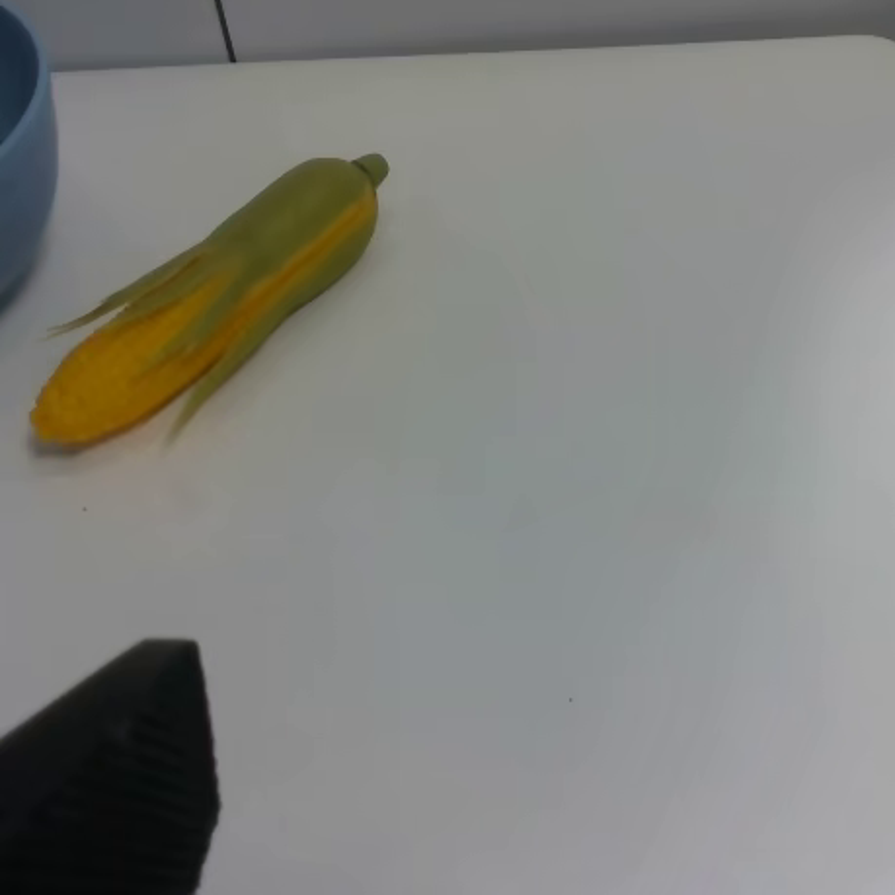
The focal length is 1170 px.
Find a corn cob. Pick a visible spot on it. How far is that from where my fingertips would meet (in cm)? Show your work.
Where the fingertips would meet: pixel (665, 735), depth ~ 12.0 cm
Corn cob: pixel (192, 320), depth ~ 48.0 cm
Ahead = object depth - fingertip depth = 48.0 - 12.0 = 36.0 cm
Right of the fingertips ~ -17.8 cm
Down from the fingertips ~ -7.7 cm
Straight-line distance = sqrt(ahead**2 + right**2 + down**2) = sqrt(36.0**2 + (-17.8)**2 + (-7.7)**2) = 40.9 cm
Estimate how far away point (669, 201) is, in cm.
60.0
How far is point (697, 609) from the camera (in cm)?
44.0
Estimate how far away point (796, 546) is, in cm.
45.9
